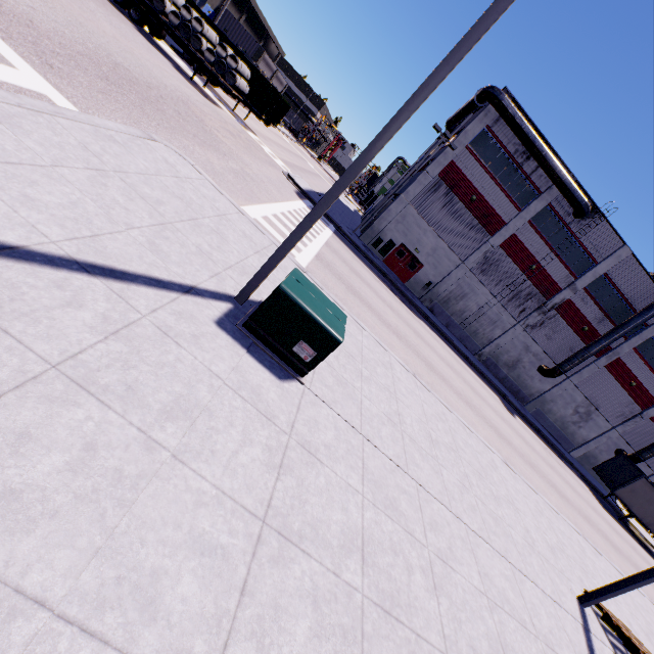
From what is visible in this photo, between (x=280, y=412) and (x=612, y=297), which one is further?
(x=612, y=297)

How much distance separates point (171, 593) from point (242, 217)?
28.4ft

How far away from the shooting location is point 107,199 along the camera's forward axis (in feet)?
16.6

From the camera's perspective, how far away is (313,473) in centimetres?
425

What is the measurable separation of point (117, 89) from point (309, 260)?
7688mm

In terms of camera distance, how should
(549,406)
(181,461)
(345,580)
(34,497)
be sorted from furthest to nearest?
(549,406), (345,580), (181,461), (34,497)

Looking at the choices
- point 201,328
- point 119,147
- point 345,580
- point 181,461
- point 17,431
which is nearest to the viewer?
point 17,431

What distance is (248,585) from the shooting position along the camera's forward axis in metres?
2.76

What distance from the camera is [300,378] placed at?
554 cm

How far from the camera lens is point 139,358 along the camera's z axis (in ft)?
11.5

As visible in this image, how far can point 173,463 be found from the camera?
3.00m

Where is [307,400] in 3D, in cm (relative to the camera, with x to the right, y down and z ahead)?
(-32, 119, 532)

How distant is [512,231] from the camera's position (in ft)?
89.9

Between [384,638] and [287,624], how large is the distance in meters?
1.29

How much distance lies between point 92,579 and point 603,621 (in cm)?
1145

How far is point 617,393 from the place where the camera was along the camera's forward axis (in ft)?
105

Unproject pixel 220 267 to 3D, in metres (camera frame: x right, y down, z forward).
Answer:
(-2.03, -1.14, 6.23)

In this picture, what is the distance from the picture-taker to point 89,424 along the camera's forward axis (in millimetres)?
2693

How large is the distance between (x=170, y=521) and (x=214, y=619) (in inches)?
30.2

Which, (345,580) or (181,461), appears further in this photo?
(345,580)

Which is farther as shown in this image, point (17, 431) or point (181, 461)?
point (181, 461)

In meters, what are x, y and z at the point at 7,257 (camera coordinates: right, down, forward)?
(-3.11, -0.68, 3.18)

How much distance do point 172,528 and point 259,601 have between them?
0.96m
